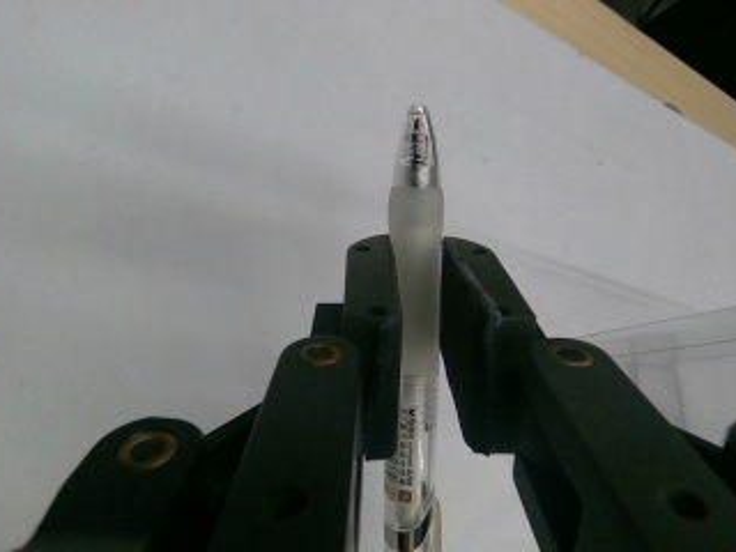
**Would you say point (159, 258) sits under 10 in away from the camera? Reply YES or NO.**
YES

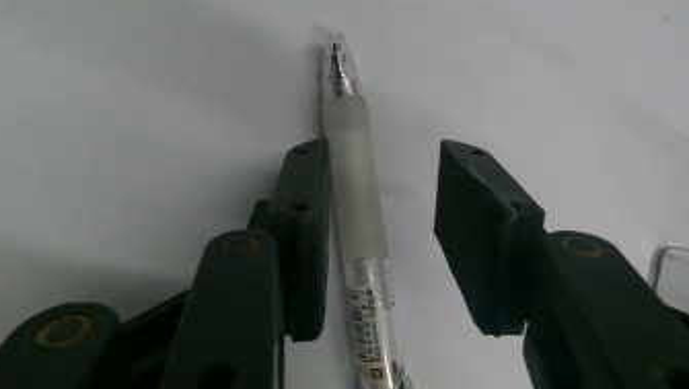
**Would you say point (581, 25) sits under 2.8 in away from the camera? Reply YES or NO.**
NO

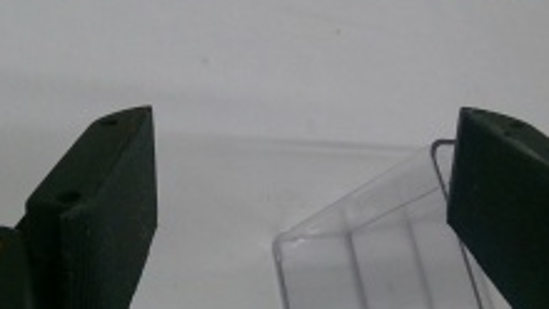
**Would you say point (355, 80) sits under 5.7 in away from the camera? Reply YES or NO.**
NO

